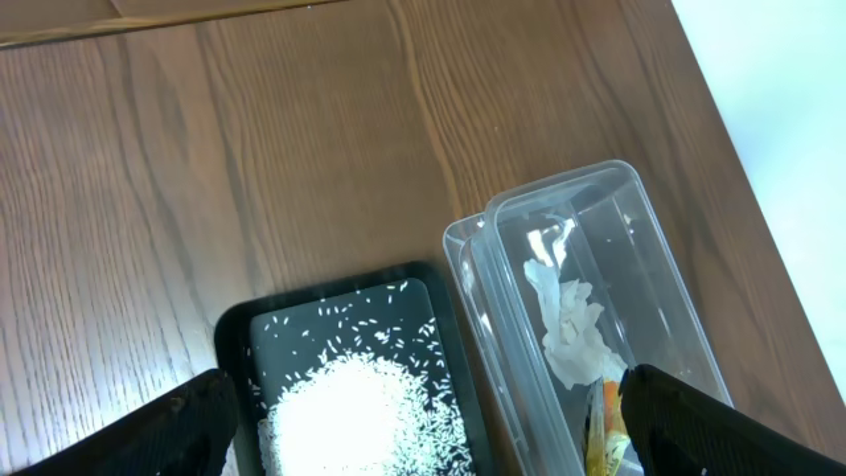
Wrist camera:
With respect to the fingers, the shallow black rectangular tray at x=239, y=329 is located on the left.
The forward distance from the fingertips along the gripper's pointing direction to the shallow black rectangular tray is 22.1 centimetres.
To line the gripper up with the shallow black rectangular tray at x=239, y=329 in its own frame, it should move 15.8 centimetres to the left and 15.7 centimetres down.
